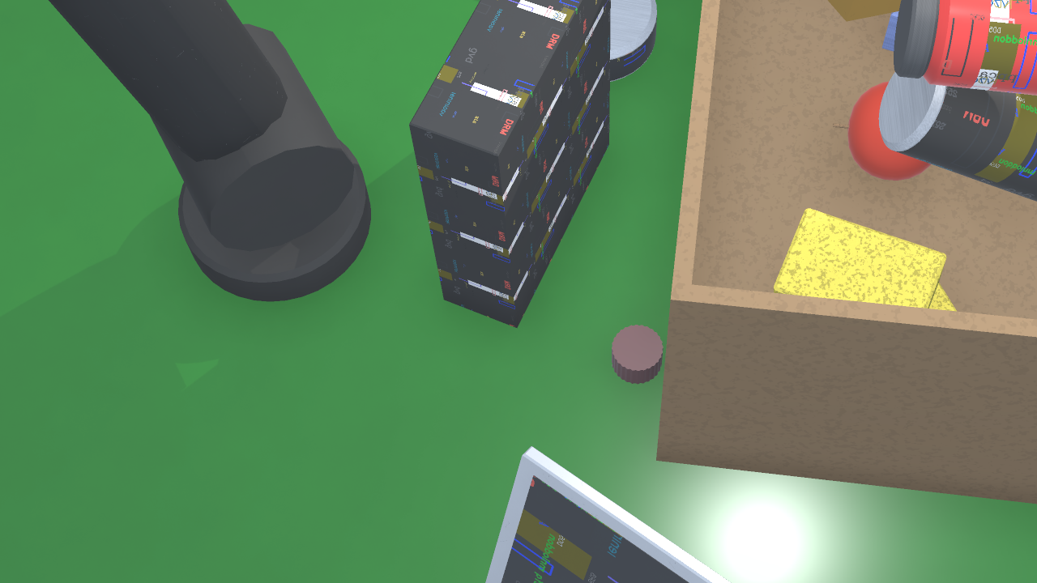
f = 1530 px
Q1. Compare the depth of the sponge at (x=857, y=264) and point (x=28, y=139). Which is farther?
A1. Point (x=28, y=139) is further.

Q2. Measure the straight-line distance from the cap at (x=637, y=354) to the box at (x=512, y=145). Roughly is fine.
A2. It comes to 19 centimetres.

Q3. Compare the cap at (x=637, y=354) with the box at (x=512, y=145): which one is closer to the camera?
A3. It's the box.

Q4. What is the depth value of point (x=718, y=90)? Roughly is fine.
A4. It's roughly 107 centimetres from the lens.

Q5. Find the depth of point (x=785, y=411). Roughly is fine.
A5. Maybe 86 centimetres.

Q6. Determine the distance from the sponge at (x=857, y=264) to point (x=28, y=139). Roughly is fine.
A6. Straight line: 58 centimetres.

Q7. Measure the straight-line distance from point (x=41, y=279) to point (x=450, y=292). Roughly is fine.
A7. Looks like 28 centimetres.

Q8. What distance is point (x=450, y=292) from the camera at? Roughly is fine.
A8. The camera is 99 centimetres from point (x=450, y=292).

